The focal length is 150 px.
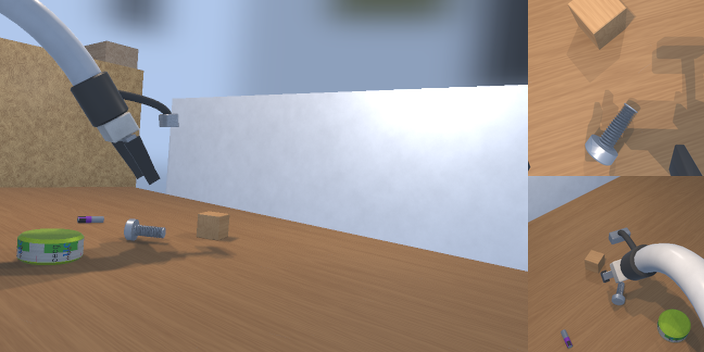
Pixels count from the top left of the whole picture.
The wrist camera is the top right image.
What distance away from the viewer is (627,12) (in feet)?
0.719

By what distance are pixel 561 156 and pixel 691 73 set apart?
20.1cm

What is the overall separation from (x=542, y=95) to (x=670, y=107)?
0.558 feet

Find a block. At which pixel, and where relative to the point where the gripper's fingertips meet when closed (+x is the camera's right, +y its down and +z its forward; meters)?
(599, 19), offset (-0.008, -0.114, 0.081)

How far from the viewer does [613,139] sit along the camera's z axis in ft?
0.570

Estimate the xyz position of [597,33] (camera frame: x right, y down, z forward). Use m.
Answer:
(-0.021, -0.060, 0.171)

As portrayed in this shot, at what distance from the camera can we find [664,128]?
0.647 ft

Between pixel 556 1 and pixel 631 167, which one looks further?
pixel 556 1

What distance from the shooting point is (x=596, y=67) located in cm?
21.0

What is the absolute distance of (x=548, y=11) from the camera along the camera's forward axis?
222 mm

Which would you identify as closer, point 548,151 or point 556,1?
point 548,151

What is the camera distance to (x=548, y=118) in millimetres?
203

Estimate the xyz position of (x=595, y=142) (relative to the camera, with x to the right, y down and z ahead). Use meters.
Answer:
(-0.022, 0.058, 0.164)

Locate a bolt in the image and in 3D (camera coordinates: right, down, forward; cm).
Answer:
(609, 138), at (-0.7, 5.6, 17.2)

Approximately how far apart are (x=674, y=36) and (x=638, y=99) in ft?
0.333

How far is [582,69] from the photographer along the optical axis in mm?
210

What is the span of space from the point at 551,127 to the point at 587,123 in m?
0.047

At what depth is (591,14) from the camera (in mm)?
169
